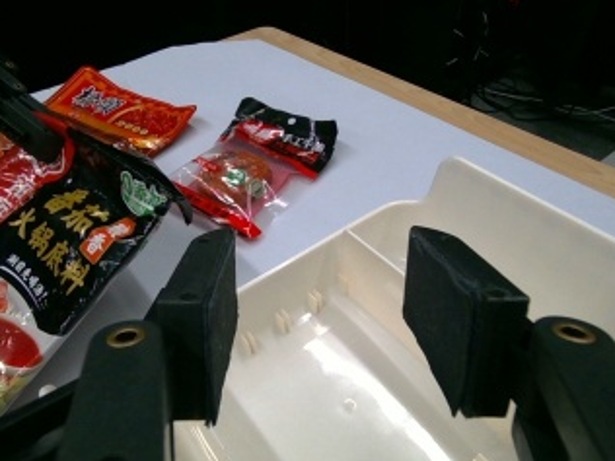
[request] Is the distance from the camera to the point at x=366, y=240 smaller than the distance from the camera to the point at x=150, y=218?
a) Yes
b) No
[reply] b) No
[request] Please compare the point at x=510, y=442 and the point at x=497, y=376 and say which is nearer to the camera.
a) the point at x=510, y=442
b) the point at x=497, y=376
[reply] b) the point at x=497, y=376
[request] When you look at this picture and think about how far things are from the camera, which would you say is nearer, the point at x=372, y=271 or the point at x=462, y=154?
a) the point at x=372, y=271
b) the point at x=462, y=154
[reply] a) the point at x=372, y=271
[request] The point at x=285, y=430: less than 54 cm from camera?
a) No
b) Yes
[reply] b) Yes
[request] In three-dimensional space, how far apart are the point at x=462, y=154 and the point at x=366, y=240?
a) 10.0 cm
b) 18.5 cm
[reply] b) 18.5 cm
